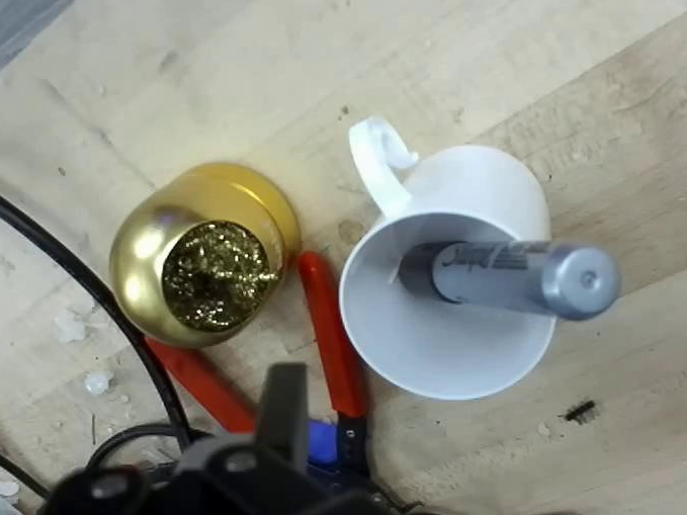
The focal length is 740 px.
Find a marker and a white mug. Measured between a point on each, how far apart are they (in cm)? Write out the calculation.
Marker: pixel (518, 275), depth ~ 19.9 cm
White mug: pixel (449, 354), depth ~ 26.4 cm
Offset in the image plane ~ 2.7 cm
Depth offset = 26.4 - 19.9 = 6.5 cm
Distance = sqrt(offset in the image plane**2 + depth offset**2) = sqrt(2.7**2 + 6.5**2) = 7.0 cm
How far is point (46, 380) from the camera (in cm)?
41.4
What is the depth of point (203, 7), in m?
0.297
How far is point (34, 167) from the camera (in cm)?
34.7
